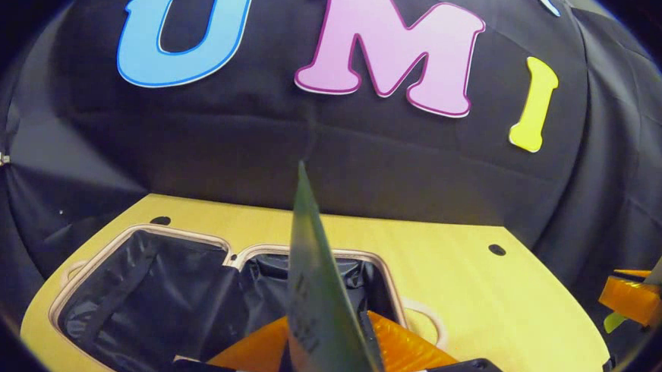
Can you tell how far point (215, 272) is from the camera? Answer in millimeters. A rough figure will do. Relative to the camera, point (215, 272) sits at a depth of 313 mm.
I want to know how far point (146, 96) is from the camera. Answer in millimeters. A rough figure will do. The camera sees point (146, 96) at a depth of 378 mm.
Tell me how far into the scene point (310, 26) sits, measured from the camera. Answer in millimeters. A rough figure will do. Seen from the camera, point (310, 26) lies at a depth of 337 mm.
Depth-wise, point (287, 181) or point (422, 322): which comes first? In this photo, of point (287, 181) and point (422, 322), the one closer to the camera is point (422, 322).
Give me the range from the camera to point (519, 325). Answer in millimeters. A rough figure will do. From the lens, point (519, 325) is about 290 mm away.
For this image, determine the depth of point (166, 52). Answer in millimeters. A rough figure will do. Point (166, 52) has a depth from the camera of 319 mm.
